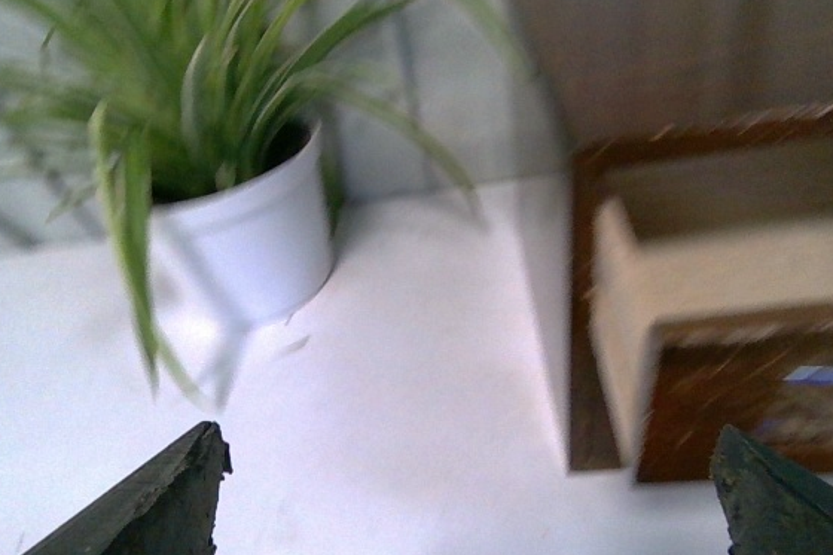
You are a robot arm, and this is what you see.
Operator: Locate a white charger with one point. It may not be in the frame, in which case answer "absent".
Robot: absent
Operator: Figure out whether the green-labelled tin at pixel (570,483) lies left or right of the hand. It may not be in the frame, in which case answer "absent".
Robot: absent
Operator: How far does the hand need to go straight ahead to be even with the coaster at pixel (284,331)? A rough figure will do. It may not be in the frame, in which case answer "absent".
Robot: absent
